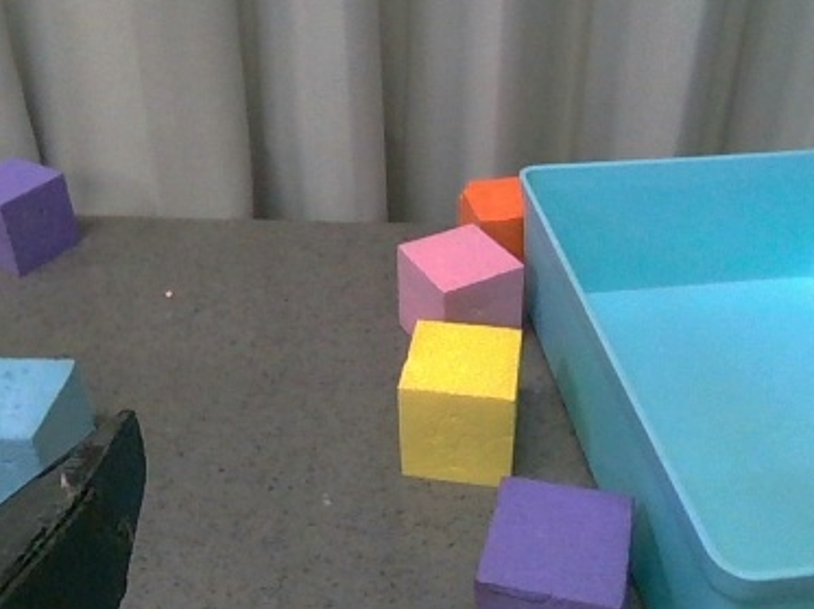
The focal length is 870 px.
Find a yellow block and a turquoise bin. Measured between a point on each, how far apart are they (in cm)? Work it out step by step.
Yellow block: at (457, 393), depth ≈ 42.8 cm
Turquoise bin: at (732, 306), depth ≈ 60.5 cm
Offset across the image ≈ 20.3 cm
Depth offset = 60.5 - 42.8 = 17.7 cm
Distance = √(offset across the image² + depth offset²) = √(20.3² + 17.7²) = 26.9 cm
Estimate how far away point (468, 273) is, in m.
0.531
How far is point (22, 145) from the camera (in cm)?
70.2
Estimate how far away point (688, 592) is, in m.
0.332
